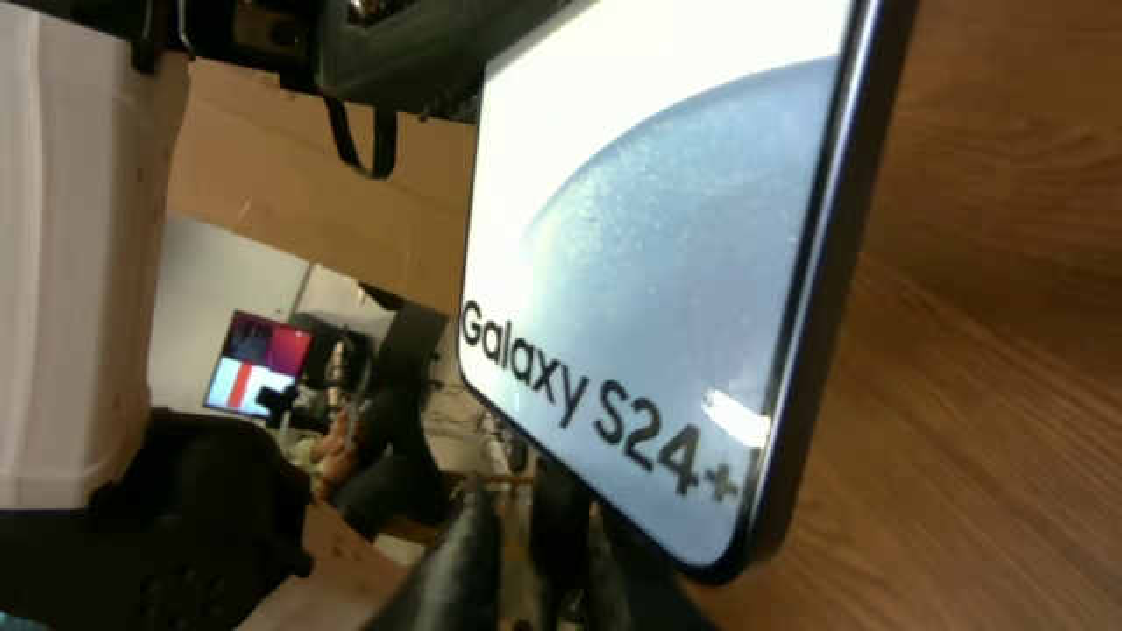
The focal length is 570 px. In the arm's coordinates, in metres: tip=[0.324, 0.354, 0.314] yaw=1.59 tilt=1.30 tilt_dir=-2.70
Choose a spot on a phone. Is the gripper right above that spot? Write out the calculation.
Phone: at (684, 116)
Going straight down, the gripper lands: right of the picture
Gap right in the picture ≈ 0.057 m (measured parallel to the ground, though from here the point appears left of the landing spot)
Gap up in the picture ≈ 0.028 m
Picture right, in the arm's axes = (cos(yaw), sin(yaw)) = (cos(1.59), sin(1.59)) = (-0.019, 1.000)
Picture up, in the arm's axes = (-sin(yaw), cos(yaw)) = (-1.000, -0.019)
Move = gap right × picture right + gap up × picture up = 0.057 × (-0.019, 1.000) + 0.028 × (-1.000, -0.019) = (-0.029, 0.056) m
Target = tip + move = (0.324, 0.354) + (-0.029, 0.056) = (0.295, 0.410) m
Distance to move = √((-0.029)² + 0.056²) = 0.063 m
Lined up (within 0.02 m)? 0.063 ≥ 0.02, so no
